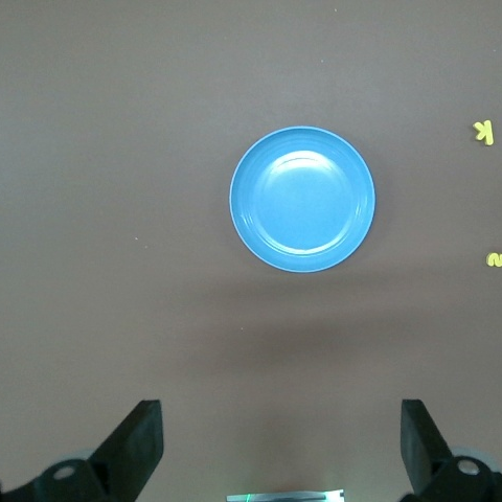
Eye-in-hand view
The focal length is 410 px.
What's the depth to the blue plate at (x=301, y=199)?
=> 56.7 cm
